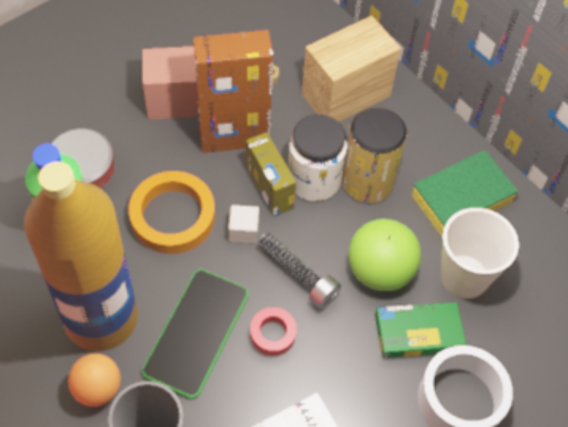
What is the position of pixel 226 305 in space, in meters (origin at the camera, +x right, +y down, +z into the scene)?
(-0.068, 0.108, 1.100)

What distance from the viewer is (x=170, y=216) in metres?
1.17

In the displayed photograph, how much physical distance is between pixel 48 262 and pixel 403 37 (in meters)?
0.91

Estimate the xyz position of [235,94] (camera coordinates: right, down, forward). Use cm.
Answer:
(-5.8, -14.3, 111.5)

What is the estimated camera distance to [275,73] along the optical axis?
1268mm

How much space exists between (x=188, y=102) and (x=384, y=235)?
12.87 inches

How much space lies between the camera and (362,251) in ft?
3.53

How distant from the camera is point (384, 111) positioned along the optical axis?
1108 mm

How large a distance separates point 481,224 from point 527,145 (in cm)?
44.6

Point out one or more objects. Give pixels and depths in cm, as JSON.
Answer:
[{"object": "cup", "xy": [475, 250], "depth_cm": 113.5}, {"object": "can", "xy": [373, 154], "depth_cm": 108.6}, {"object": "box", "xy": [234, 88], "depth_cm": 110.4}, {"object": "bolt", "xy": [302, 272], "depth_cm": 110.7}]

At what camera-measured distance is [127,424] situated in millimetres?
986

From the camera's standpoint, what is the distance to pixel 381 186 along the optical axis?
1149mm

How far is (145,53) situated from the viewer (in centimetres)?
119.8

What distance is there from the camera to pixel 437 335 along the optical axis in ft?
3.54

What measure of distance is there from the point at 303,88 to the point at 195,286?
1.051 feet
